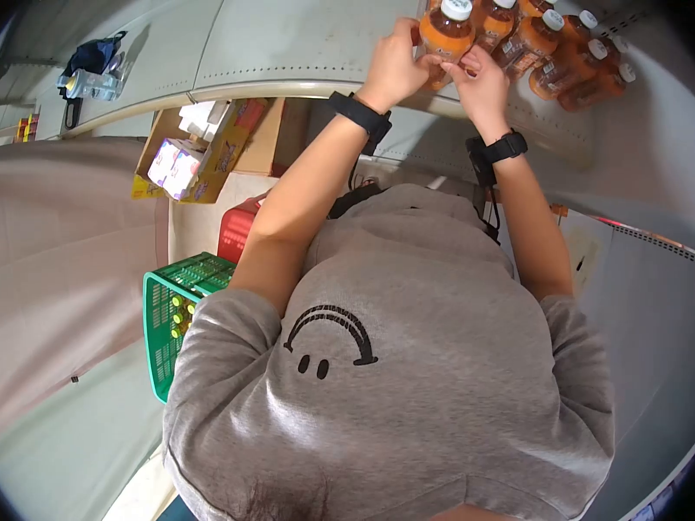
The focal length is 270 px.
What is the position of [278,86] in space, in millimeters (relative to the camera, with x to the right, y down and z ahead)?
(-135, -350, 439)

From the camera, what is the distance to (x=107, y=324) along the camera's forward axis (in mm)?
979

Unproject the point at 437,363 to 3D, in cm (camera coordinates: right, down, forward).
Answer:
(5.4, 6.1, 14.4)

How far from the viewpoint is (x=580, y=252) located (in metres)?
0.625

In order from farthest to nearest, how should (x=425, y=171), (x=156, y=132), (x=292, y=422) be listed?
1. (x=425, y=171)
2. (x=156, y=132)
3. (x=292, y=422)

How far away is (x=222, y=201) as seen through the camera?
1.411m

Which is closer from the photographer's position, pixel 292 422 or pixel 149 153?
pixel 292 422

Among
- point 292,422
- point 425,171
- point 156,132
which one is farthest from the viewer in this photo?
point 425,171

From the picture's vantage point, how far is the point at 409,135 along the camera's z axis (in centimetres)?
94.8

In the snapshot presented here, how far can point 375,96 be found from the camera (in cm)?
23.9

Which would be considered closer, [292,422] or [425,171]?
[292,422]

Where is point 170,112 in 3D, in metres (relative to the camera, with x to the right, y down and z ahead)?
(-0.564, -0.479, 0.617)

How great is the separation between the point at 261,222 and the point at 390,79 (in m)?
0.208

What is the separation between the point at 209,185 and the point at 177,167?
5.10 inches

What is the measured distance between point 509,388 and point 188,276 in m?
0.824

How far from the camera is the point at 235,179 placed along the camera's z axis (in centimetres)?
130.2

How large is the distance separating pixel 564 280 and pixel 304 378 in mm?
295

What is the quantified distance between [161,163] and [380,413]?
828 millimetres

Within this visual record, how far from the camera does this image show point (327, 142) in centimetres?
25.3

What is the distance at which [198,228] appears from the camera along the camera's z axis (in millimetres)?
1442

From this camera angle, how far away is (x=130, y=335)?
103.7 cm

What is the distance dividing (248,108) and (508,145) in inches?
27.42
